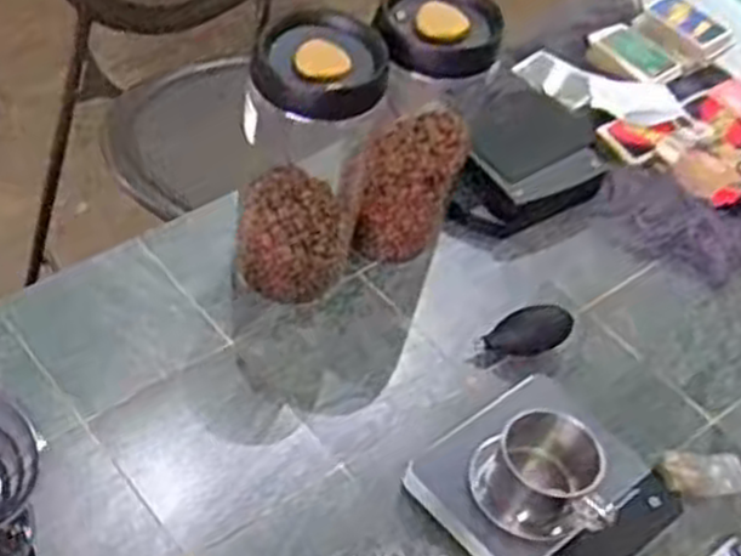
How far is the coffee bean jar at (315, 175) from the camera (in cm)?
77.8
